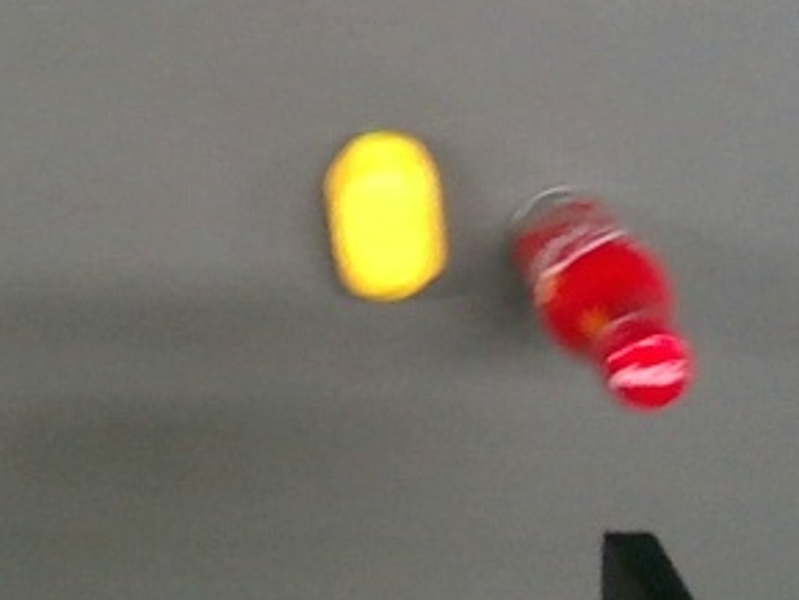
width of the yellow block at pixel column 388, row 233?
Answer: 0.054 m.
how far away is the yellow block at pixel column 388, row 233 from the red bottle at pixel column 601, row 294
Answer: 0.125 m.
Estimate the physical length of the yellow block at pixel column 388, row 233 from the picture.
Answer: 0.078 m.
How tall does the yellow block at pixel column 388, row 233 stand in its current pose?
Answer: 0.046 m.
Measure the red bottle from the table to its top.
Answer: 0.185 m.
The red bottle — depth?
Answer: 0.387 m.
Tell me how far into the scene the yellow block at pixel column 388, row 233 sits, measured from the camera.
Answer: 0.487 m.
